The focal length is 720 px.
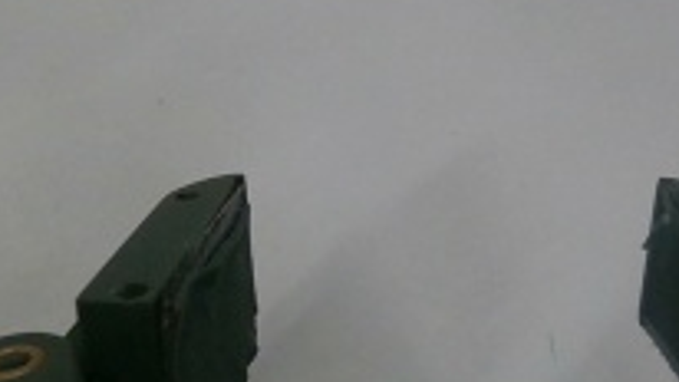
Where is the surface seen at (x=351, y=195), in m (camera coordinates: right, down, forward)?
(0.003, 0.001, 0.146)

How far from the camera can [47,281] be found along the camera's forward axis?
134 mm

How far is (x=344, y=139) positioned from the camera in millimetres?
151

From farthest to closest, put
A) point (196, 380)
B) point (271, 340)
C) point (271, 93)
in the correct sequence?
point (271, 93)
point (271, 340)
point (196, 380)

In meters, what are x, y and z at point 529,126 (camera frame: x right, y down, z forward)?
(0.042, -0.014, 0.156)

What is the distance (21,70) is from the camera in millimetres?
151

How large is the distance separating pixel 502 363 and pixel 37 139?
0.100 metres

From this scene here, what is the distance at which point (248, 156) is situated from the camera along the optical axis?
0.147 meters

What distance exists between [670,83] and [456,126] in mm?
55

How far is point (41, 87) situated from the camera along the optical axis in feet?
0.490

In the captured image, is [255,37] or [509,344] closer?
[509,344]

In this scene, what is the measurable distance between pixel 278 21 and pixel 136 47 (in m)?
0.030

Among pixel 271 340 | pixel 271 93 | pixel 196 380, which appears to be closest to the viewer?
pixel 196 380

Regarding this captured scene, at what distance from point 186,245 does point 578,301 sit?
0.292 ft

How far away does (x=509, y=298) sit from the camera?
14.0 cm

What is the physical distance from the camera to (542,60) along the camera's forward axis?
163 mm

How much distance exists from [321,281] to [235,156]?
1.22 inches

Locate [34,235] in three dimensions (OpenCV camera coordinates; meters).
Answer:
(-0.056, 0.008, 0.137)

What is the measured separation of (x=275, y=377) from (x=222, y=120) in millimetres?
53

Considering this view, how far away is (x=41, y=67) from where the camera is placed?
0.151m

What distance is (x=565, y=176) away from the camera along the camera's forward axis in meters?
0.152

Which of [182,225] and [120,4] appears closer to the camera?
[182,225]
